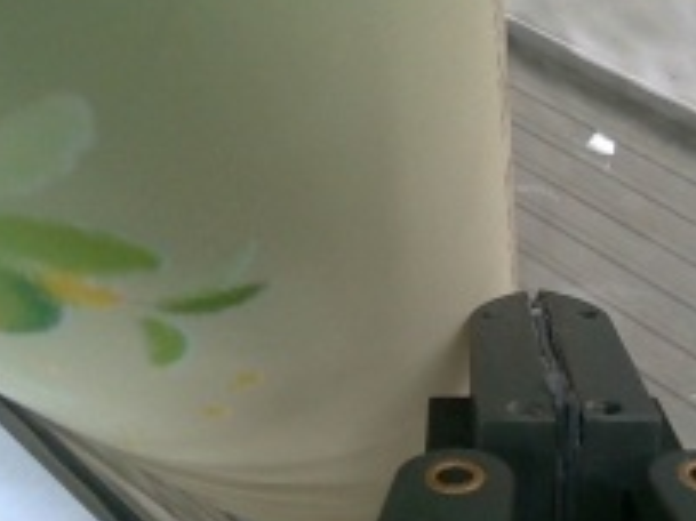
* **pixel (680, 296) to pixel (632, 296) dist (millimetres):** 11
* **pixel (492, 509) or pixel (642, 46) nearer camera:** pixel (492, 509)
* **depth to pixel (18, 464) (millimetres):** 183
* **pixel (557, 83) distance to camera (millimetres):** 201
